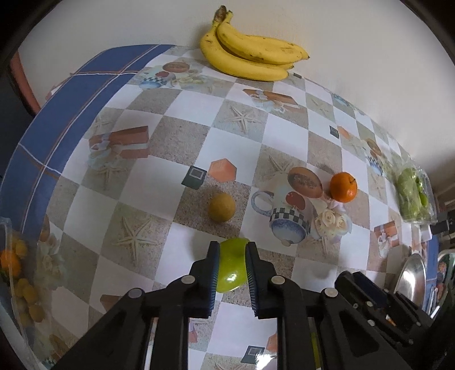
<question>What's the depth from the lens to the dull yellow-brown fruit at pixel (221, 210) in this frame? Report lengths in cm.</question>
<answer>15.5 cm.</answer>
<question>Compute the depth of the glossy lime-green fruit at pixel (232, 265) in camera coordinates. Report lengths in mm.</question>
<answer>Its depth is about 123 mm.</answer>
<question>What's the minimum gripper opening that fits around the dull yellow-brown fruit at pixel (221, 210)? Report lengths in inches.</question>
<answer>About 1.0 in across.</answer>
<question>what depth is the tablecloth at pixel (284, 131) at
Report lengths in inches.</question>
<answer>It's roughly 8.8 in from the lens.</answer>
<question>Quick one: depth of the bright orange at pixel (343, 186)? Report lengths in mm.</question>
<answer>That's 181 mm.</answer>
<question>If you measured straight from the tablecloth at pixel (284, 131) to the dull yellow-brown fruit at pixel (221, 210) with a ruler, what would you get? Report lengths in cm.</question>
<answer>About 15.2 cm, straight-line.</answer>
